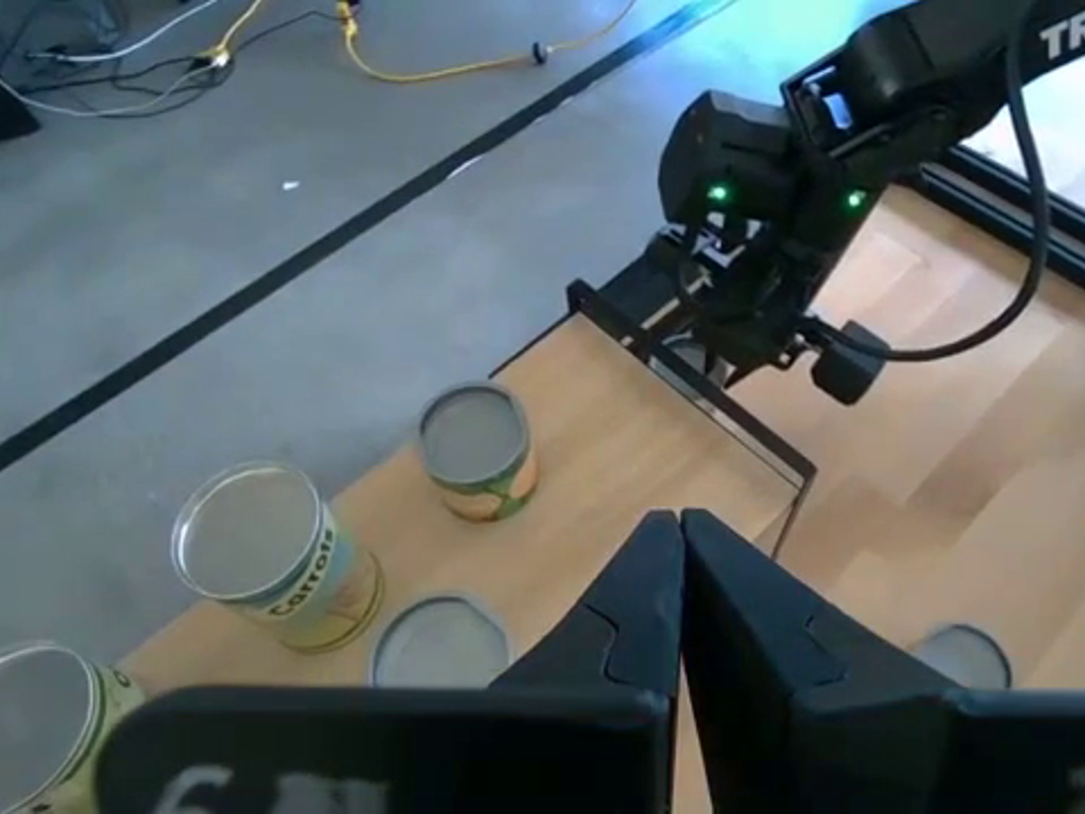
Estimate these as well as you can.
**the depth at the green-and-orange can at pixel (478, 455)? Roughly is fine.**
About 406 mm from the camera.

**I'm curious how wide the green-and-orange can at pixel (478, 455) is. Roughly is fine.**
It's about 61 mm across.

